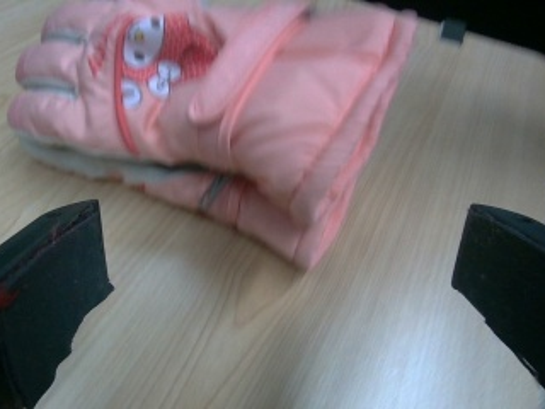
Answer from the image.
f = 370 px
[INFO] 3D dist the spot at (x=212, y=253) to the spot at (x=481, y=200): 16.9 centimetres
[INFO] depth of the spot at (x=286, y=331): 16.9 centimetres
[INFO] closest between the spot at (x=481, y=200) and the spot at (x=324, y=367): the spot at (x=324, y=367)
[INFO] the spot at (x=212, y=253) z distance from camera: 18.9 centimetres
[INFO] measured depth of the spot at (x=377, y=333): 17.4 centimetres
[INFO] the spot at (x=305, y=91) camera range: 15.3 centimetres
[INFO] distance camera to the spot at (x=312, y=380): 15.7 centimetres
